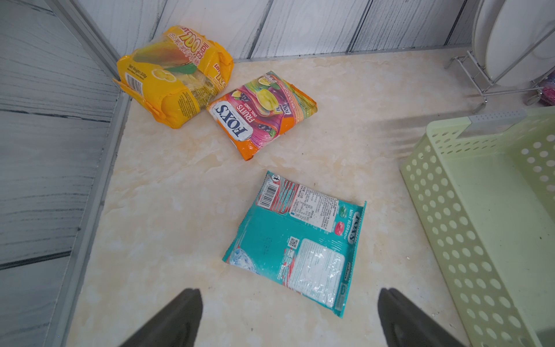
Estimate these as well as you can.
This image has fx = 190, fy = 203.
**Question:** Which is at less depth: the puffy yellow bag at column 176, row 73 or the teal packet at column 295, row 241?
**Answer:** The teal packet.

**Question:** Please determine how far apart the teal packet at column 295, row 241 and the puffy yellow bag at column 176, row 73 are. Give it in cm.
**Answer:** Roughly 31.9 centimetres.

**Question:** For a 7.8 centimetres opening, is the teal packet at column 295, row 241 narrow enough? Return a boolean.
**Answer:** False

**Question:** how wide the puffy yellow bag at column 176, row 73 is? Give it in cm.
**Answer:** Roughly 15.4 centimetres.

